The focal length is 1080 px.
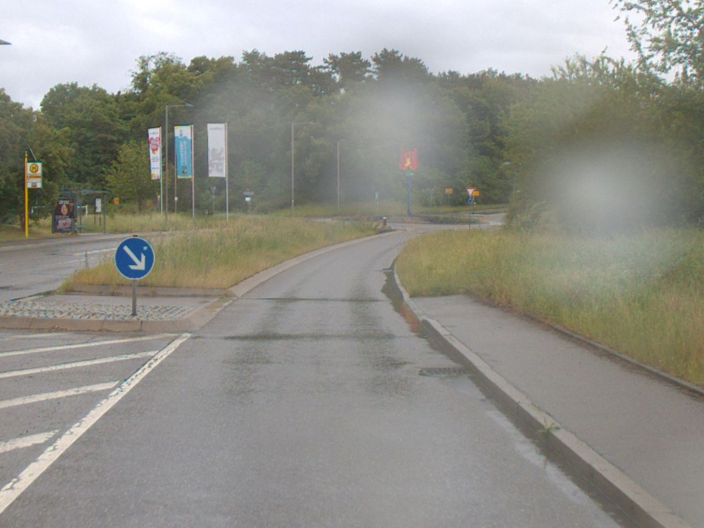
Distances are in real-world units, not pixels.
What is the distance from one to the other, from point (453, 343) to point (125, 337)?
4.15 metres

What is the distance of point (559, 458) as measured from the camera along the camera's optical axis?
301 inches

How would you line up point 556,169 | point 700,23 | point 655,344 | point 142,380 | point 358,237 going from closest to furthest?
1. point 142,380
2. point 655,344
3. point 700,23
4. point 556,169
5. point 358,237

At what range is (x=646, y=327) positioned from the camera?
11.4 m

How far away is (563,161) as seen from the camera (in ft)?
127

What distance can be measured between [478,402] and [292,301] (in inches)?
271

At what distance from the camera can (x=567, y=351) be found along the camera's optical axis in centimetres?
1175

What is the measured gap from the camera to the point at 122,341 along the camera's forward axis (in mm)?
13291

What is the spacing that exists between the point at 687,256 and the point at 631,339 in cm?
776

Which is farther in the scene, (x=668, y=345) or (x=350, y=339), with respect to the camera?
(x=350, y=339)

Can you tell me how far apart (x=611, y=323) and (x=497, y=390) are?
3267mm

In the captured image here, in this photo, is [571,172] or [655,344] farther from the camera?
[571,172]

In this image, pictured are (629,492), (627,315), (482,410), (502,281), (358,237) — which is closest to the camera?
(629,492)

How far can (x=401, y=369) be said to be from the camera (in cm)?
1134

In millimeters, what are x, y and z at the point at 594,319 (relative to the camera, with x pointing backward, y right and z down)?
(-13195, 2912, 630)

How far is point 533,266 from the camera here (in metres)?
19.3

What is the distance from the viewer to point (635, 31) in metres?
28.0

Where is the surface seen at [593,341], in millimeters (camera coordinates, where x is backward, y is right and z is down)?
(-12554, 2759, 839)

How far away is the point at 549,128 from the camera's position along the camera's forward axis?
39410mm

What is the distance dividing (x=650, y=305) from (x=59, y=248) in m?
8.15

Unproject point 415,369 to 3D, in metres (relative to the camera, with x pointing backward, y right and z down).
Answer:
(-11.49, 0.67, 1.06)

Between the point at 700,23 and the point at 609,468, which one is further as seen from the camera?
the point at 700,23

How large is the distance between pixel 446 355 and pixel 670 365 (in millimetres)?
3266
